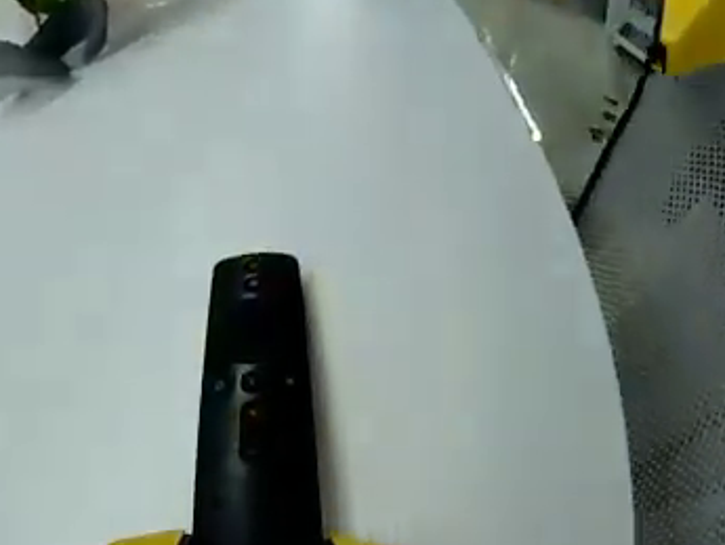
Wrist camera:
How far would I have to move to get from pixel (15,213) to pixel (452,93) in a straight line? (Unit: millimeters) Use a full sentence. The Euclidean distance from pixel (15,213) to pixel (452,93) measures 341 millimeters.
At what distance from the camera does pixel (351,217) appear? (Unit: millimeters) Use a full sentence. From the lens, pixel (351,217) is about 232 millimeters away.
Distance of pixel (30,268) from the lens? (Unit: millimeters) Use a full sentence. From the viewpoint of this photo, pixel (30,268) is 199 millimeters away.
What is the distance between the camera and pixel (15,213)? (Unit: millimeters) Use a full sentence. From the look of it, pixel (15,213) is 230 millimeters from the camera.
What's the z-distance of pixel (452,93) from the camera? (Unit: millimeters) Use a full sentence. The picture puts pixel (452,93) at a depth of 340 millimeters.
